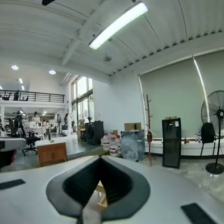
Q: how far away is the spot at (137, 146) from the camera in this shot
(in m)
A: 2.157 m.
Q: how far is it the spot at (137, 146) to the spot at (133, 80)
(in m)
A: Roughly 2.124 m in a straight line.
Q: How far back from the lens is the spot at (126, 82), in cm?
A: 309.1 cm from the camera.
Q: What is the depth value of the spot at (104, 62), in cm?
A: The depth is 259.1 cm.
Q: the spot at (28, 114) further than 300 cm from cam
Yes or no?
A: Yes
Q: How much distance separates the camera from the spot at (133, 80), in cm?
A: About 292.5 cm from the camera.
